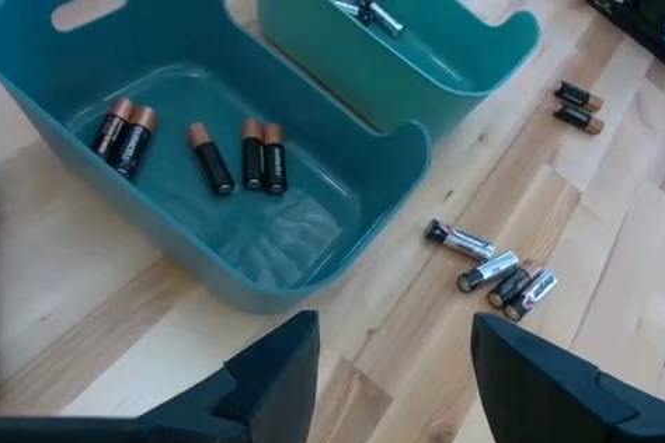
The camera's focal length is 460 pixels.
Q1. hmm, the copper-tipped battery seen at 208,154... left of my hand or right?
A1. left

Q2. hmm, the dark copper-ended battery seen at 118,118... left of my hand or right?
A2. left

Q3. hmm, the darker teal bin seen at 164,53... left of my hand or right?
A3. left

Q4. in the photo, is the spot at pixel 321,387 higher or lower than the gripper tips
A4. lower

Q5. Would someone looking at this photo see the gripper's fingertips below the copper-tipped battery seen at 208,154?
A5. yes

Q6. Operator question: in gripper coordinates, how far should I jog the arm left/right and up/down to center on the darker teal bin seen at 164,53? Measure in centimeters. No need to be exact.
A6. left: 14 cm / up: 8 cm

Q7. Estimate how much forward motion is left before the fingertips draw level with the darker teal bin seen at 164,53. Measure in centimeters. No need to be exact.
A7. around 23 cm

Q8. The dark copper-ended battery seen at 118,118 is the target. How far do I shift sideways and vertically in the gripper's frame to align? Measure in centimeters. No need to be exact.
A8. left: 16 cm / up: 4 cm

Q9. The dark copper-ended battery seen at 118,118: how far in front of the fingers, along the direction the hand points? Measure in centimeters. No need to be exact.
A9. around 19 cm

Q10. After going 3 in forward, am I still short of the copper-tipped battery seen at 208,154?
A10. yes

